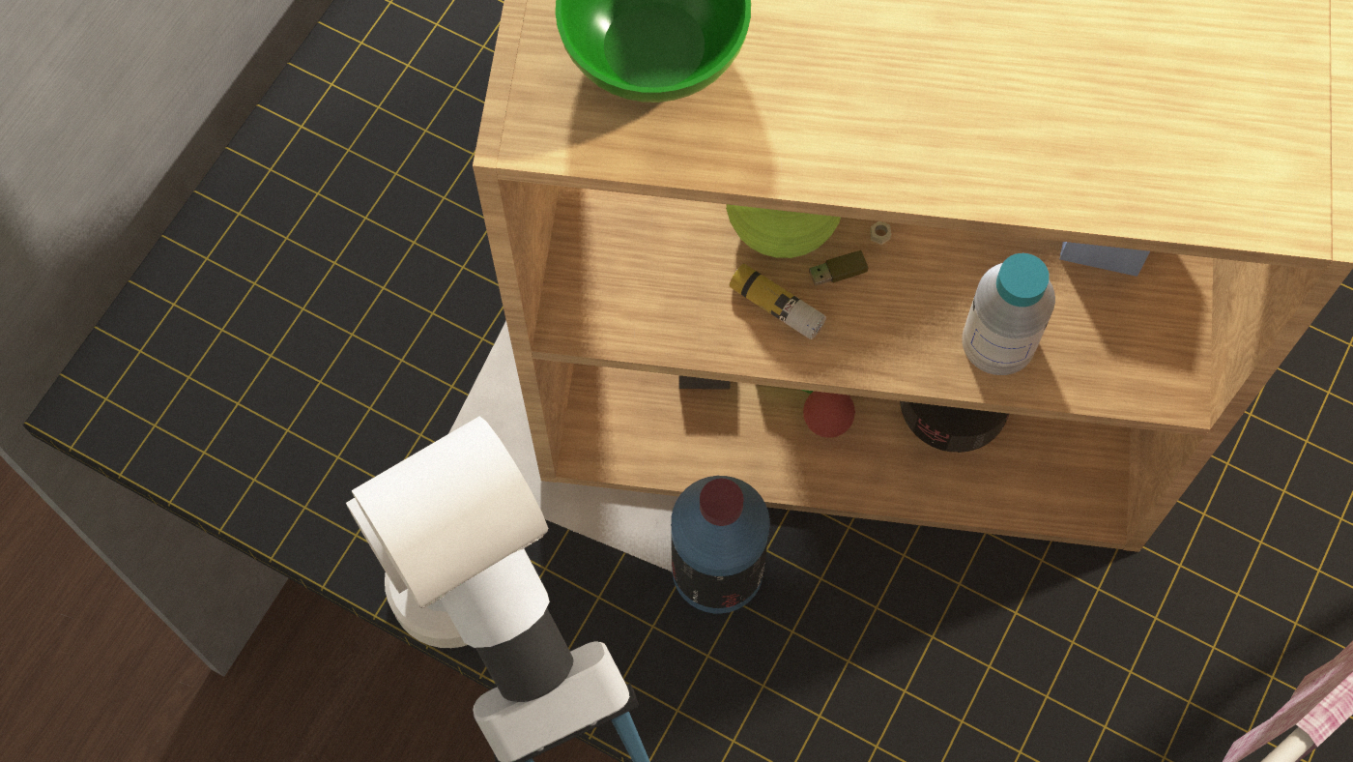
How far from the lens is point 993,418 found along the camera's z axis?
138.2 centimetres

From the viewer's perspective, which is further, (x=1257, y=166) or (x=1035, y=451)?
(x=1035, y=451)

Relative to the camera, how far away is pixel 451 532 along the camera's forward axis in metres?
0.937

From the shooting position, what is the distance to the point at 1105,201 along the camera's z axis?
3.206ft

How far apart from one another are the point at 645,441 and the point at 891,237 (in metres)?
0.302

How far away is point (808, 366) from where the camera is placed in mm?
1207

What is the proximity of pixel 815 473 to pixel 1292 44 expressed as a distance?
54.5 cm

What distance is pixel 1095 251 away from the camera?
47.81 inches

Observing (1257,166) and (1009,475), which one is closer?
(1257,166)

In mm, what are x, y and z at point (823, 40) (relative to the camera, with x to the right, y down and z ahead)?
(80, -186, 1016)

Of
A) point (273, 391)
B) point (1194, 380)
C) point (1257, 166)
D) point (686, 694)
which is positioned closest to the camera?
point (1257, 166)

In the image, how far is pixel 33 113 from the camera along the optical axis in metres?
1.389

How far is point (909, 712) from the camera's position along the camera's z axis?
1380 millimetres

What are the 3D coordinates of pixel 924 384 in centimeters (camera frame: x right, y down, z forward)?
(16.0, 0.2, 120.2)

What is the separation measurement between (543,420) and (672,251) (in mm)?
170

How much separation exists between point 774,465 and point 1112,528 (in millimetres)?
262

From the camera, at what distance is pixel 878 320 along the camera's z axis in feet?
4.000
